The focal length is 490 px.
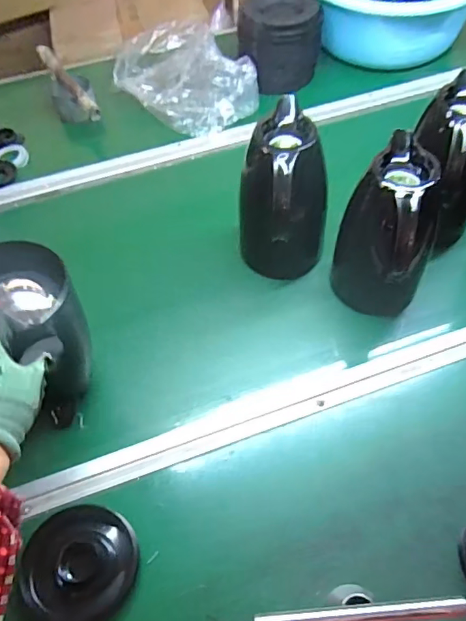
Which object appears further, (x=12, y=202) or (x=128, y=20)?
(x=128, y=20)

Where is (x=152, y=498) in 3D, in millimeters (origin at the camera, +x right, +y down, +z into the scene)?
(-97, 225, 563)

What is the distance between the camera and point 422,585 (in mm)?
479

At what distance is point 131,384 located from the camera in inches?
26.03

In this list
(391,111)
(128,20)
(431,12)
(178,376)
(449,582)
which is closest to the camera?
(449,582)

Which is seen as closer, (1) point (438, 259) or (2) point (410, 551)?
(2) point (410, 551)

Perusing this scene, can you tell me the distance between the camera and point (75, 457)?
62.9 cm

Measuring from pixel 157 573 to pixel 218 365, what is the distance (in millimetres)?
280

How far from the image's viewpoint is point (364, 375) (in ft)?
2.095

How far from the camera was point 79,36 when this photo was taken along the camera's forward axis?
1.562 metres

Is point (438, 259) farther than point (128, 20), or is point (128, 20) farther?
point (128, 20)

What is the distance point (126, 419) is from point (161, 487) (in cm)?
11.4

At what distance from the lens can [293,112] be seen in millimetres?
670

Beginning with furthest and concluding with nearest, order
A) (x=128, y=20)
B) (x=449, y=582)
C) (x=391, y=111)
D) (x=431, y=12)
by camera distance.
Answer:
(x=128, y=20) > (x=431, y=12) > (x=391, y=111) > (x=449, y=582)

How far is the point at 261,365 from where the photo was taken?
0.676 metres

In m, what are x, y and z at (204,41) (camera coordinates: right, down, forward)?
(-0.053, -0.513, 1.056)

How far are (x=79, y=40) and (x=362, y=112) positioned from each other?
3.302 feet

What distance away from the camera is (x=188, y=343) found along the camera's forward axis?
70.7 cm

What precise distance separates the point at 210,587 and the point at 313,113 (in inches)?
32.38

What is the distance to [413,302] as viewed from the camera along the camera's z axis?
2.420ft

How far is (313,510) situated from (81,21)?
1.567m

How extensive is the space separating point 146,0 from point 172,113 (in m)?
0.733

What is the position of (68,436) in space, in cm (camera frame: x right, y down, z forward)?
(-21.4, 16.6, 63.3)
